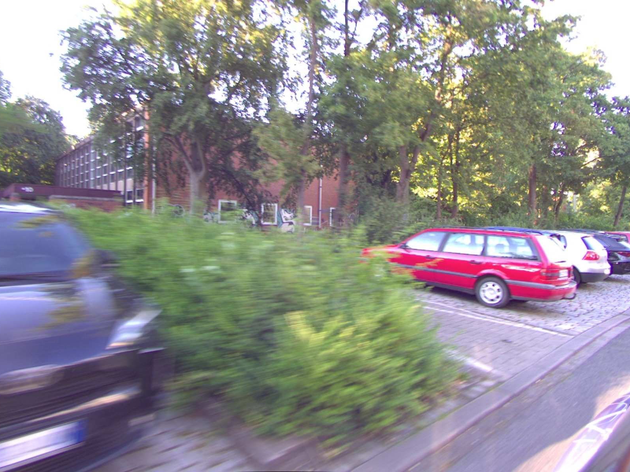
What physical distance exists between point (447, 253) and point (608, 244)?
6.01m

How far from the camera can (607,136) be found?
21.3 metres

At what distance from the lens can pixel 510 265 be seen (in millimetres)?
7467

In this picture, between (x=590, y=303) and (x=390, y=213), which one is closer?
(x=590, y=303)

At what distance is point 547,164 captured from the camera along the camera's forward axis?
21229 mm

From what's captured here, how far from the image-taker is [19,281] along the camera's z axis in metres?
2.29

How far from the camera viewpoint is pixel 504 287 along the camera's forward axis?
7.57 meters

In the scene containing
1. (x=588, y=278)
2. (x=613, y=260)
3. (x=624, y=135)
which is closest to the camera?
(x=588, y=278)

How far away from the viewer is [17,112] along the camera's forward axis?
16.5 feet

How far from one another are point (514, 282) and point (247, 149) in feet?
41.8

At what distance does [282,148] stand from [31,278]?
8423 millimetres

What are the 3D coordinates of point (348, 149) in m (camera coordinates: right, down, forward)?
(1.02, -2.58, 12.14)

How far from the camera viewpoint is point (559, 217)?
2574 cm

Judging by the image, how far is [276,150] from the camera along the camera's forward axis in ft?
33.5

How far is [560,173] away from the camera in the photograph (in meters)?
21.7

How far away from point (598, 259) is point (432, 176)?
17.4ft

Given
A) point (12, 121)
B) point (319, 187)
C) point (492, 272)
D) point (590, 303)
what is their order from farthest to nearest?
point (319, 187) > point (590, 303) > point (492, 272) > point (12, 121)

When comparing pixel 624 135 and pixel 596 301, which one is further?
pixel 624 135

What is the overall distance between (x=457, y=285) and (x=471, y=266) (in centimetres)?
47

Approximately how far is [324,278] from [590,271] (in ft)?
30.7

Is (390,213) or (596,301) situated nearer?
(596,301)

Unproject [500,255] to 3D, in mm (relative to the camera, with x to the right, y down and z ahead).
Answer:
(3450, 352, 7614)

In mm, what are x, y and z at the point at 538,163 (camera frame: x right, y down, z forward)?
(11171, -3518, 20572)
